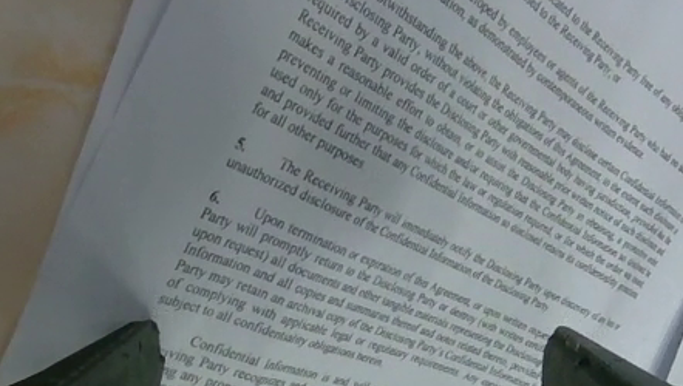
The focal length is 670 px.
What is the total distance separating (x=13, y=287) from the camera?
0.434 feet

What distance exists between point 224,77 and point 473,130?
2.70 inches

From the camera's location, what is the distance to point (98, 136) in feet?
0.433

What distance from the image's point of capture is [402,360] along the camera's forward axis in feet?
0.622

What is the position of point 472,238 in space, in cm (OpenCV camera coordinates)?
(3.7, 1.3, 18.8)

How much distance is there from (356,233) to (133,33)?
0.071 meters

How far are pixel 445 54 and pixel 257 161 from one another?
5.3cm

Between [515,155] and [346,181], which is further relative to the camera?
[515,155]

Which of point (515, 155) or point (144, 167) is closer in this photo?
point (144, 167)

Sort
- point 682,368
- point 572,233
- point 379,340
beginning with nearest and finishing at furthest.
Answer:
1. point 379,340
2. point 572,233
3. point 682,368

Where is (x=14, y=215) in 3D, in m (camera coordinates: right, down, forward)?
(-0.063, 0.004, 0.129)

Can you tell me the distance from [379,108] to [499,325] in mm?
85

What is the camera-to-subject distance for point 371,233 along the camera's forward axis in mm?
171

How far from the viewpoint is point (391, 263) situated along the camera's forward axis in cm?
17.7

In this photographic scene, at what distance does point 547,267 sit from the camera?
0.680 feet

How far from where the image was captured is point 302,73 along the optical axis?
0.488 feet

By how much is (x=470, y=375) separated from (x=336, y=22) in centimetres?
11.8

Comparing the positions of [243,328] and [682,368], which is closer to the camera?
[243,328]

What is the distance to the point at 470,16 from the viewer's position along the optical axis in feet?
0.540

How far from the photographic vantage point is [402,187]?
0.171m

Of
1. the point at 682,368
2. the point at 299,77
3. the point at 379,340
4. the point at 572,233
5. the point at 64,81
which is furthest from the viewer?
the point at 682,368

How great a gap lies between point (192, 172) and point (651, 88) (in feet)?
0.465

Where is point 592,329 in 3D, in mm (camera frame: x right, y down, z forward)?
(88, 48, 229)
